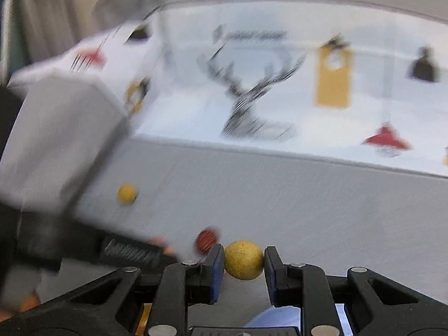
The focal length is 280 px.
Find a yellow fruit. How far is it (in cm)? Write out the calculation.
Position in the image: (243, 257)
Edge pixels: (244, 240), (244, 280)
Span in pixels = 280 - 240 = 40 px
Physical span: about 2.0 cm
Distance = focal length * physical span / span in pixels = 280 * 2.0 / 40 = 14.0 cm
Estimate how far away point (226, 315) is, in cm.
23.9
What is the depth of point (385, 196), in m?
0.331
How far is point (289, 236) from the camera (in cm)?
30.1
